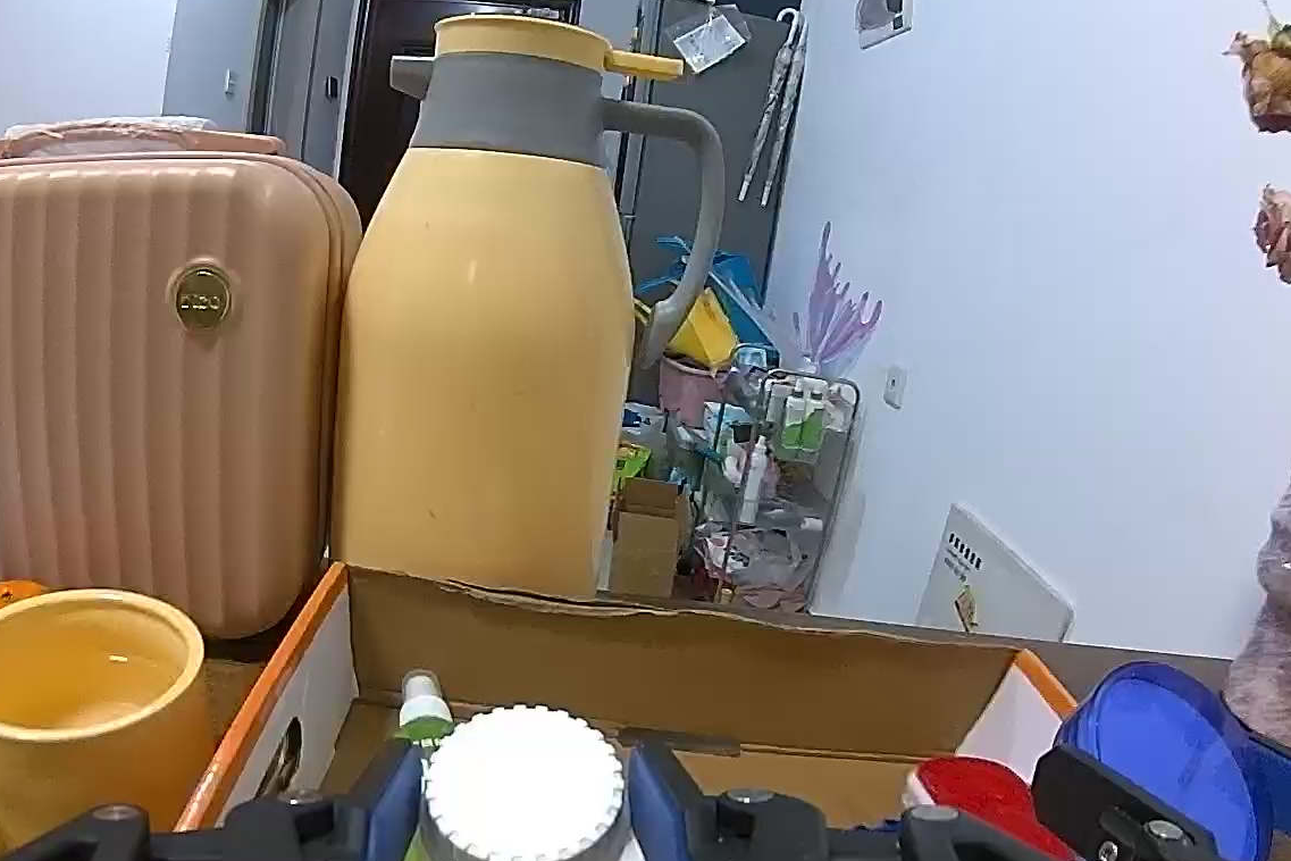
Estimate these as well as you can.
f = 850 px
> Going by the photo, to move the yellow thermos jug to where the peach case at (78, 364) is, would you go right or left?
left
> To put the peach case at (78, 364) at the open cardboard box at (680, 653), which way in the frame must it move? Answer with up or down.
down
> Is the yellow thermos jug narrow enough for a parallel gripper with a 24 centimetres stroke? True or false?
true
